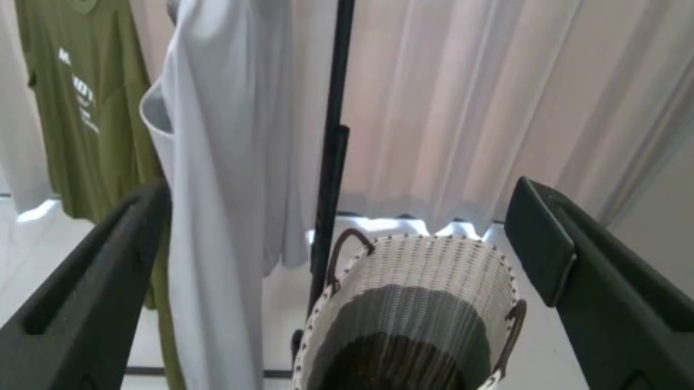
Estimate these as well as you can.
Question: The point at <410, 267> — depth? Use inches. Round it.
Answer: It's roughly 40 inches from the lens.

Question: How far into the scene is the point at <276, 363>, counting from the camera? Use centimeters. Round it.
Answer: Looks like 117 centimeters.

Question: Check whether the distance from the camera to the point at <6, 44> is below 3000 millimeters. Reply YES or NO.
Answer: YES

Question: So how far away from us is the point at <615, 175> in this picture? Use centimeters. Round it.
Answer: 168 centimeters from the camera.

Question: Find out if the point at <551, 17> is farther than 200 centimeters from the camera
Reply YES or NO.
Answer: NO

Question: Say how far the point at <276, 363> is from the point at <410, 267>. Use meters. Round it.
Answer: 0.46 meters

